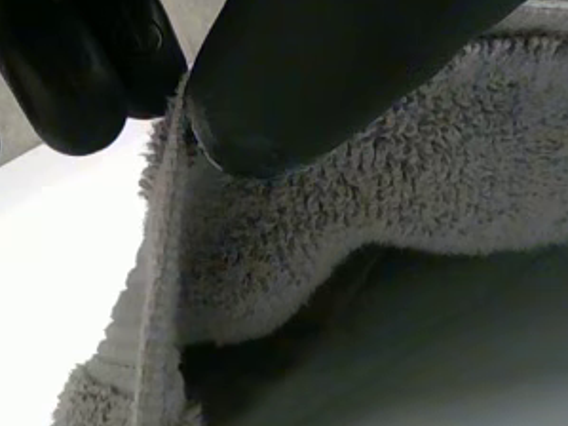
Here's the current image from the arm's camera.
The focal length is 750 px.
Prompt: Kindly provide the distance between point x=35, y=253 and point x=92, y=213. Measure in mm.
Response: 51

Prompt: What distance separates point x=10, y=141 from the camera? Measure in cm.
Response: 69.1

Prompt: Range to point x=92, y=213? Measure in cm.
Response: 53.8

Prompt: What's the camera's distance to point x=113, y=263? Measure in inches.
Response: 18.3

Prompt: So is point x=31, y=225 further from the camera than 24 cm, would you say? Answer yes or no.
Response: Yes.

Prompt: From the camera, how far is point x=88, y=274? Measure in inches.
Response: 18.2

